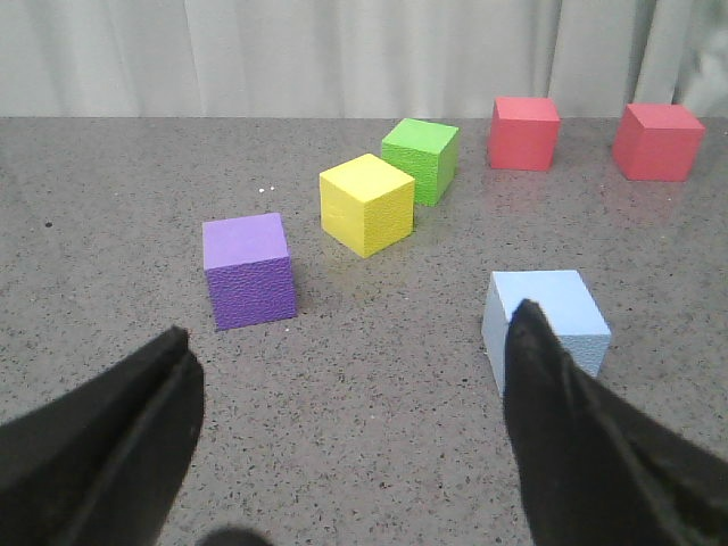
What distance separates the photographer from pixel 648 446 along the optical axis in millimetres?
74

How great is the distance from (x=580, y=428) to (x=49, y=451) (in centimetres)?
7.3

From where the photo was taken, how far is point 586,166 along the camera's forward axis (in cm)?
61.9

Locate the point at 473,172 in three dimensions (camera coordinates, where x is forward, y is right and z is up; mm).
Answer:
(611, 119, 83)

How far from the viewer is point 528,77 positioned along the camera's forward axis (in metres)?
0.698

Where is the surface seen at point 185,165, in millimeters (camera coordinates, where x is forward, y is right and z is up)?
(627, -200, 92)

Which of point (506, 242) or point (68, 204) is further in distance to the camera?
point (68, 204)

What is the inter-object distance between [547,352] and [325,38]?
2.097 ft

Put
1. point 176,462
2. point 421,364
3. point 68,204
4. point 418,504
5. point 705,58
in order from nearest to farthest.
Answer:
point 176,462
point 418,504
point 421,364
point 68,204
point 705,58

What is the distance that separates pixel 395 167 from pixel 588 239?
0.192 metres

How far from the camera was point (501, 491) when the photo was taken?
0.320 m

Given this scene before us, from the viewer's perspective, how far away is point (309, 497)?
318mm

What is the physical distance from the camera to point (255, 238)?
1.360ft

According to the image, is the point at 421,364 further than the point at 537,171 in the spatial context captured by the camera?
No

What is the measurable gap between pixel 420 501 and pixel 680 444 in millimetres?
268

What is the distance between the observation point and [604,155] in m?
0.640

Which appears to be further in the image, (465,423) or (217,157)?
(217,157)

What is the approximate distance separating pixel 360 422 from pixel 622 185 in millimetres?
397

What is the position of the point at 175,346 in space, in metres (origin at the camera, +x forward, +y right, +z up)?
(0.097, -0.033, -0.017)

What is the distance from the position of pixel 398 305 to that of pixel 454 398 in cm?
9.6

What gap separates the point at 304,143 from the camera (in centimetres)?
66.8

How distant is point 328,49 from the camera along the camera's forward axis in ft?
2.232

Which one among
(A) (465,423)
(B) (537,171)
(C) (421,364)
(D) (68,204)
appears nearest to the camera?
(A) (465,423)
